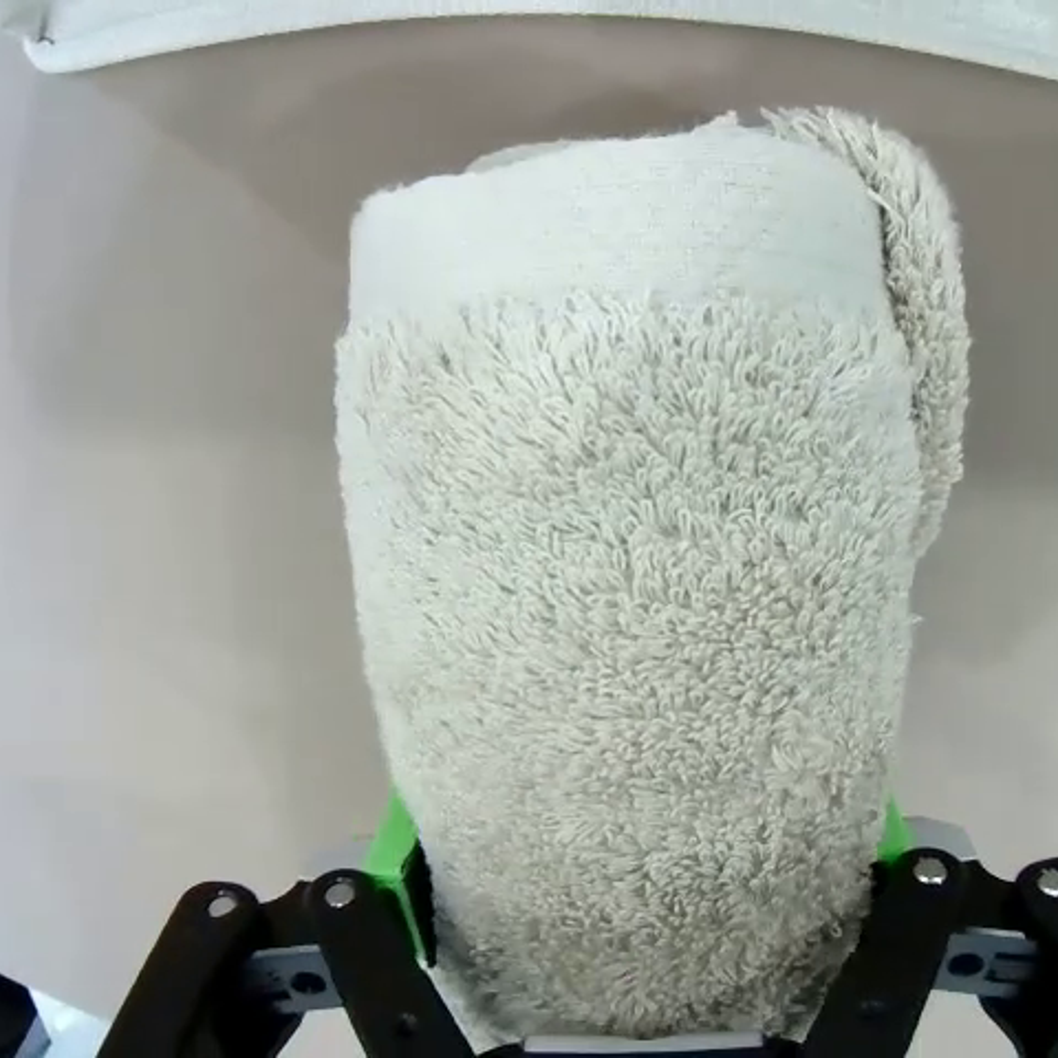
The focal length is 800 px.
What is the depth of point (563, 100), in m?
0.147
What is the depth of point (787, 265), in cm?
7.7
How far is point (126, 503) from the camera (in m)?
0.170
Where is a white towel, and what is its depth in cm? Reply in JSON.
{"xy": [653, 375], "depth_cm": 7.7}
